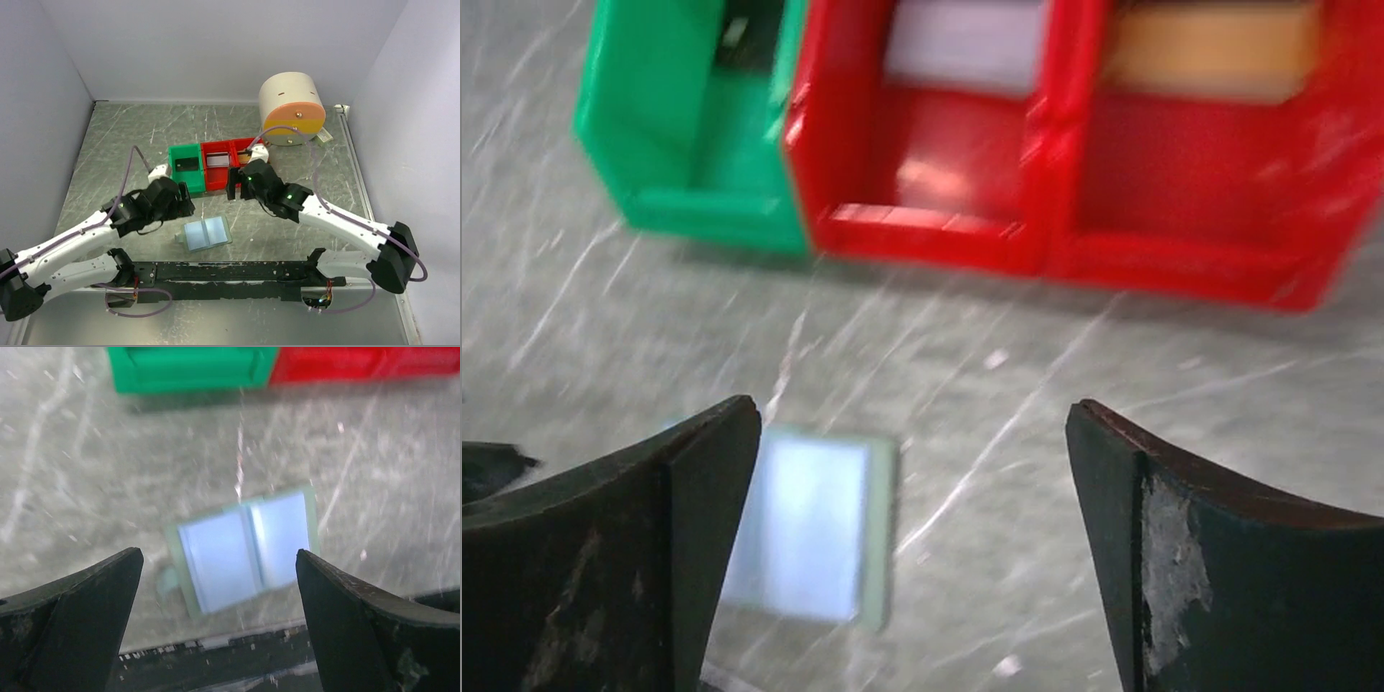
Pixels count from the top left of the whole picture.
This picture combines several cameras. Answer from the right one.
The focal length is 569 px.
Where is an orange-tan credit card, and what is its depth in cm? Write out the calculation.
Pixel: (1212, 50)
Endpoints: (1109, 50), (1315, 50)
Span in pixels = 1315 - 1109 = 206 px
True span ≈ 9.6 cm
Distance = focal length * true span / span in pixels = 569 * 9.6 / 206 = 26.5 cm
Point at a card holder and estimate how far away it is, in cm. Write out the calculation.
Pixel: (808, 526)
Endpoints: (803, 619), (829, 437)
Span in pixels = sqrt((829 - 803)^2 + (619 - 437)^2) = 184 px
True span ≈ 9.9 cm
Distance = focal length * true span / span in pixels = 569 * 9.9 / 184 = 30.6 cm
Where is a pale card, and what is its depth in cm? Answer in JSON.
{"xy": [966, 44], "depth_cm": 30.1}
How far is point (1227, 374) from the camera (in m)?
0.280
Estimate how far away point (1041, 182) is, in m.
0.235
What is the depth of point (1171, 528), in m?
0.087
